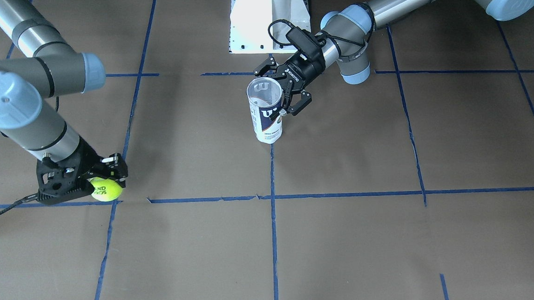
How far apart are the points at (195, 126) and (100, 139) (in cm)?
25.5
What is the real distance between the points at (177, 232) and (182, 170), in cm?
16.2
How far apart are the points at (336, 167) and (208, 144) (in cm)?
35.7
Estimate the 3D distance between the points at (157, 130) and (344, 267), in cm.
61.7
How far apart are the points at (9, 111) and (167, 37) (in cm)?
66.6
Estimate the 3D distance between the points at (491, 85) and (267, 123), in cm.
74.5
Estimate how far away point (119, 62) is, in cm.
98.6
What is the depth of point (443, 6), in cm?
114.4
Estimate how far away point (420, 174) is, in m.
0.88
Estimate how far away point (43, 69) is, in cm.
56.0
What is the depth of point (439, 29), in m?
1.11
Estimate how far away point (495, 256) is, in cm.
79.8
